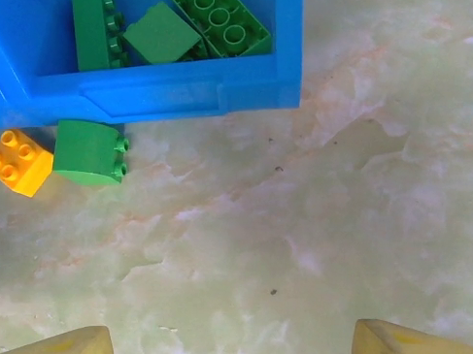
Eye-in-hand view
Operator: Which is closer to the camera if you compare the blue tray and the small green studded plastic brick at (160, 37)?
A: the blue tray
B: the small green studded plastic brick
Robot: A
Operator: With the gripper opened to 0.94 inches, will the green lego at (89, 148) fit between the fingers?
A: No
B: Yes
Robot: A
